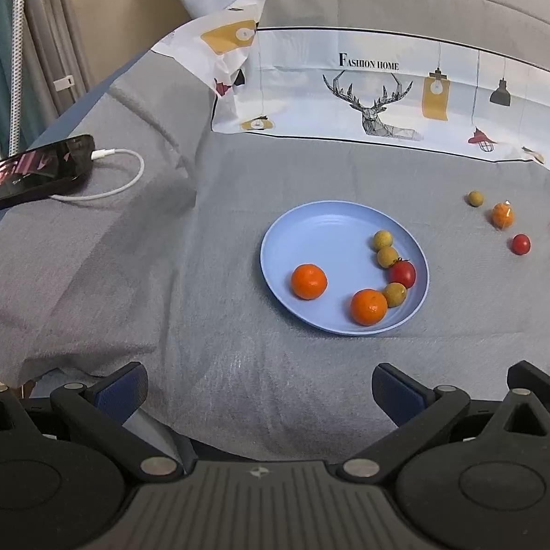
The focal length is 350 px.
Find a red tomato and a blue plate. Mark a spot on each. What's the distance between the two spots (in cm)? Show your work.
Red tomato: pixel (520, 244), depth: about 40.2 cm
Blue plate: pixel (319, 223), depth: about 43.4 cm
Difference in the image plane: about 30.8 cm
Depth difference = 43.4 - 40.2 = 3.2 cm
Straight-line distance = sqrt(difference in the image plane^2 + depth difference^2) = sqrt(30.8^2 + 3.2^2) = 31.0 cm
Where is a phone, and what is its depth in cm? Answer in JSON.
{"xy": [24, 177], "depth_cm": 25.4}
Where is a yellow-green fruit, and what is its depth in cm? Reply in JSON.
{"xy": [475, 198], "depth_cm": 46.4}
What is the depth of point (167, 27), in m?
0.70
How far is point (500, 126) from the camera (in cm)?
59.5
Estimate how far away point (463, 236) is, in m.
0.43
